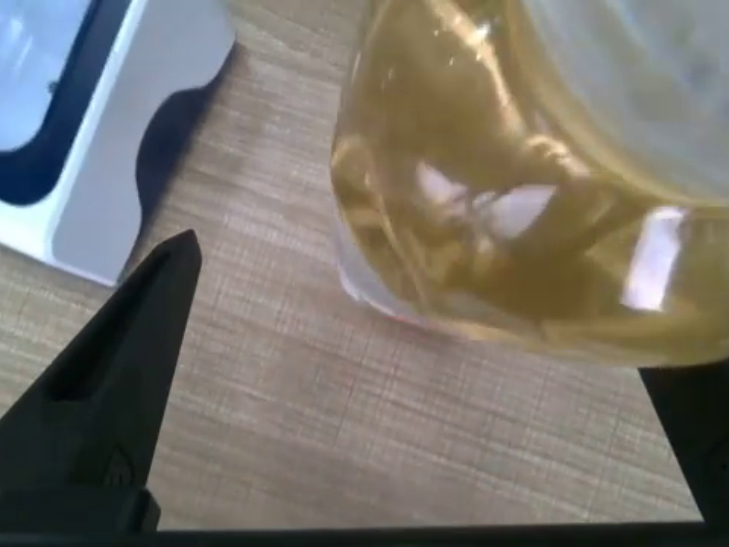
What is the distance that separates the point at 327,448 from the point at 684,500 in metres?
0.120

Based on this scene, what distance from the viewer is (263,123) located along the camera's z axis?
17.8 centimetres

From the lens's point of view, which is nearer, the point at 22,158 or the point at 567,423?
the point at 22,158

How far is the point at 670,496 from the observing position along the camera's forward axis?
0.544 ft

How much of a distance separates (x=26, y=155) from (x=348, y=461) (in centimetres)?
12.9

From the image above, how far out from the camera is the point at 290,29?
18.3 cm

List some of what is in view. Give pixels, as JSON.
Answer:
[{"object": "bottle", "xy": [553, 183]}]

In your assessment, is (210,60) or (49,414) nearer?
(49,414)

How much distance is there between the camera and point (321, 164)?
0.584ft

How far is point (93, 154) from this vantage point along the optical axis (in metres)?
0.125

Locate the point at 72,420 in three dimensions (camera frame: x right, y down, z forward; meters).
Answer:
(-0.042, 0.021, 0.071)

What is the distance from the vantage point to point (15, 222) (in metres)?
0.120

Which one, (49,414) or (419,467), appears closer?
(49,414)

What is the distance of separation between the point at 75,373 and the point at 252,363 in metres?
0.091

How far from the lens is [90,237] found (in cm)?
13.9

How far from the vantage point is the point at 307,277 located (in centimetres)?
17.2

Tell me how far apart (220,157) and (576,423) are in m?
0.154

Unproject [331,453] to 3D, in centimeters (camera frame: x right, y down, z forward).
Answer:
(-1.1, 6.0, 16.5)
